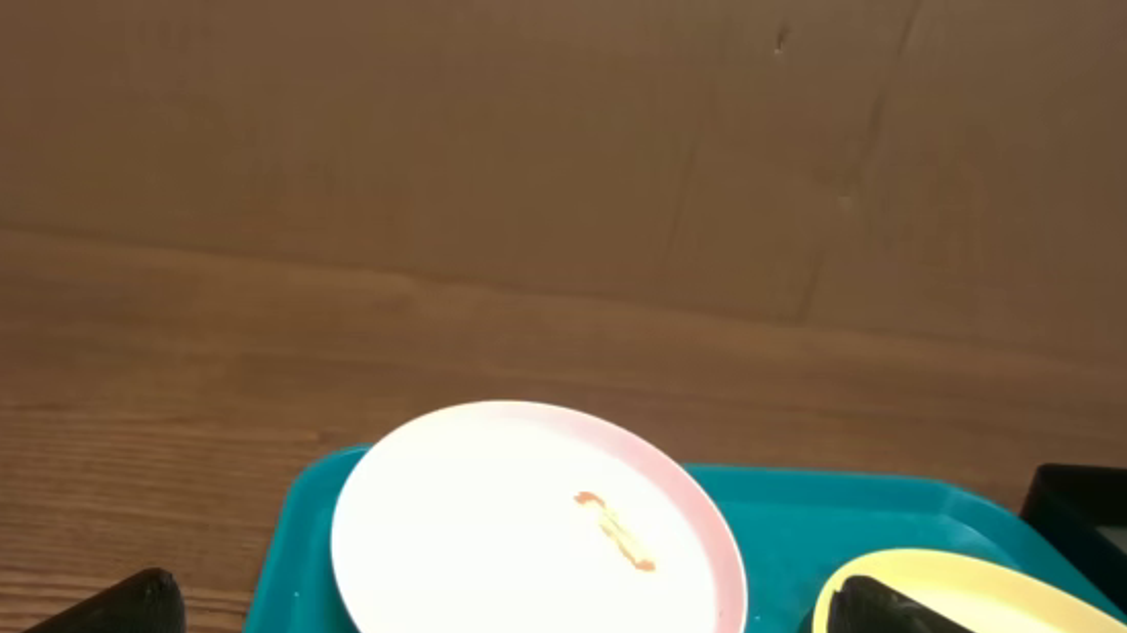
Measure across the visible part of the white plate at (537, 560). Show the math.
True span ≈ 18.3 cm
Edge pixels: (335, 568), (740, 568)
Span in pixels = 740 - 335 = 405 px
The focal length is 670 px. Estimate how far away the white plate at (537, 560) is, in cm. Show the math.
Distance from the camera = focal length × true span / span in pixels = 670 × 18.3 / 405 = 30.3 cm
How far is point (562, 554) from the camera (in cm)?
32.3
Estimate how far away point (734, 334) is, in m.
0.583
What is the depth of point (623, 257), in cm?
60.6
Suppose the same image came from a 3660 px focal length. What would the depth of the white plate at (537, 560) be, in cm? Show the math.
Distance from the camera = focal length × true span / span in pixels = 3660 × 18.3 / 405 = 165.4 cm
